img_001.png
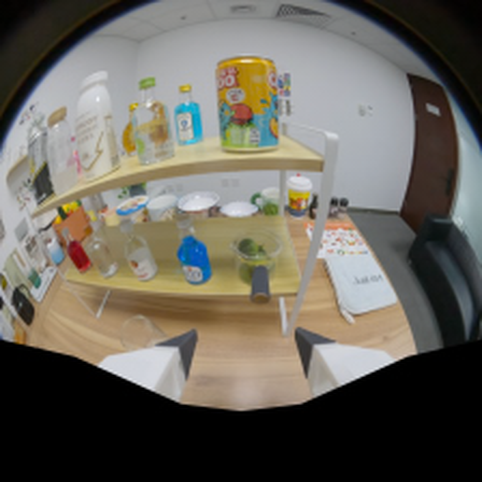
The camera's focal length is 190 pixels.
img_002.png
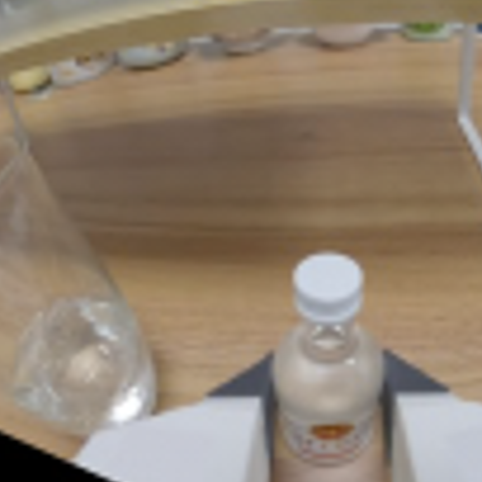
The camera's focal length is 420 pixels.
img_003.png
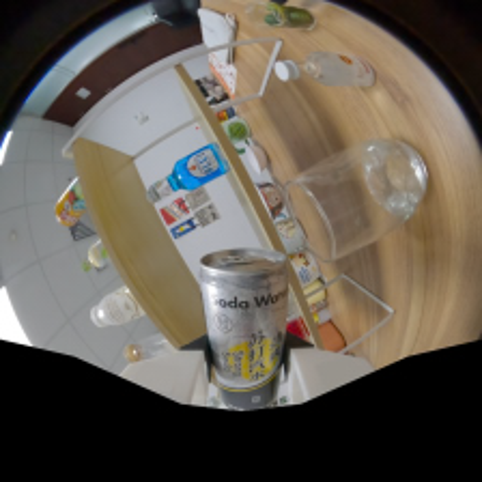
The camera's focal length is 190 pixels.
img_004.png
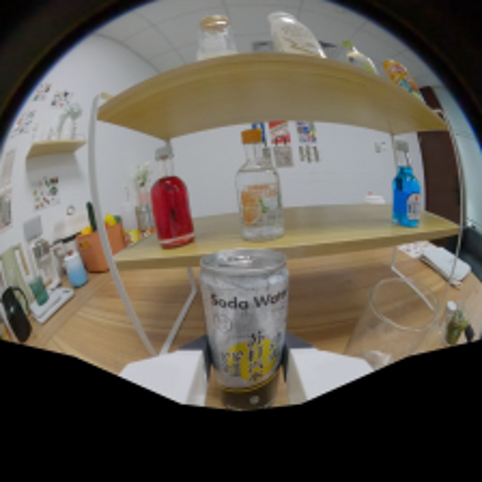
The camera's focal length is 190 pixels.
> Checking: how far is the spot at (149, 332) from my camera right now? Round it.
approx. 27 centimeters
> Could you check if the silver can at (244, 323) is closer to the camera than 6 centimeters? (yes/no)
no
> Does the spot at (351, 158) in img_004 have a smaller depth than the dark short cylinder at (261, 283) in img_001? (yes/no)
no
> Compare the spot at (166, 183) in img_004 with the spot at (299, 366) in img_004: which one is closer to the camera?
the spot at (299, 366) in img_004
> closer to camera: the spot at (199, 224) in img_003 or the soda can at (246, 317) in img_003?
the soda can at (246, 317) in img_003
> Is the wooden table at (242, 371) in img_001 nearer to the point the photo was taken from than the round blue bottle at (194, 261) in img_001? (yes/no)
no
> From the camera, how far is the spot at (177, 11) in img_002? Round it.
approx. 12 centimeters
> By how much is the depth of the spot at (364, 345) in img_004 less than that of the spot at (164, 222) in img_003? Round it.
190 centimeters
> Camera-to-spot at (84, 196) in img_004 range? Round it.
approx. 74 centimeters
